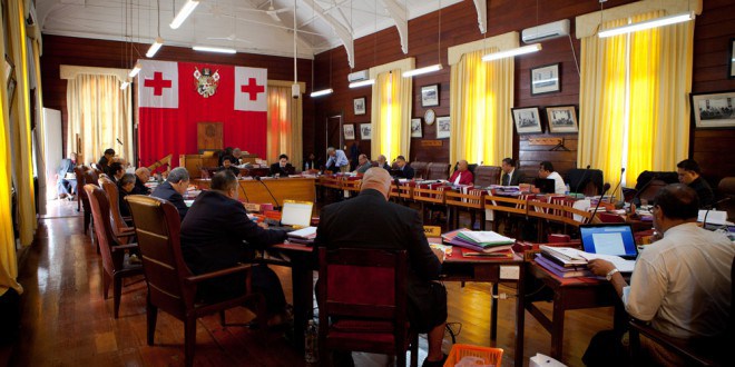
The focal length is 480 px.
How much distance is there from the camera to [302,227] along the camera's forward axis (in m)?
3.44

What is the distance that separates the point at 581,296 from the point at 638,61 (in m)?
5.71

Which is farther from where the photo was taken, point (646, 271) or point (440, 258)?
point (440, 258)

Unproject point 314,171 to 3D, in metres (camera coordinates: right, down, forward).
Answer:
(-1.19, -0.26, 10.87)

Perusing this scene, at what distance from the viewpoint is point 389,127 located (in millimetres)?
11812

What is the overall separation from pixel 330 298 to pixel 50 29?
492 inches

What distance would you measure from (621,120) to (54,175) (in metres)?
11.6

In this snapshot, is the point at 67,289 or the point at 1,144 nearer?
the point at 1,144

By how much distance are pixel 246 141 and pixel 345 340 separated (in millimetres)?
11447

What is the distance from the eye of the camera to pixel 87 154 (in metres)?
11.8

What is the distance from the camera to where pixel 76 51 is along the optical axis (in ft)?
38.5

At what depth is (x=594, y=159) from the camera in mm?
7254

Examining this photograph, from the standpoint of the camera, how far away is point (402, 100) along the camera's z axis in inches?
440

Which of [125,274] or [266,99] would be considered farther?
[266,99]

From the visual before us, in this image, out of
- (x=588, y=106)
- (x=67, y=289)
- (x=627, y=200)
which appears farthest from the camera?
(x=588, y=106)

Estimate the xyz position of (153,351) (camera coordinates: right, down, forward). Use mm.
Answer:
(-1306, 1028, 2934)

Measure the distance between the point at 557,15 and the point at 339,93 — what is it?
7319 mm

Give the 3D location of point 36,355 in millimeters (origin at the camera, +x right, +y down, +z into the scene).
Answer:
(-1977, 1027, 2873)

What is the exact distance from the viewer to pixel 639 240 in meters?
3.00

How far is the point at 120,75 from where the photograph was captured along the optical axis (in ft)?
39.9

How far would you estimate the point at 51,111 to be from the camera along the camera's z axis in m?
10.9

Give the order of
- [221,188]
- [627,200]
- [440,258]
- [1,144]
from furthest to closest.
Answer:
[627,200]
[1,144]
[221,188]
[440,258]

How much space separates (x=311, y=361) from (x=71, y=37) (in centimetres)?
1211
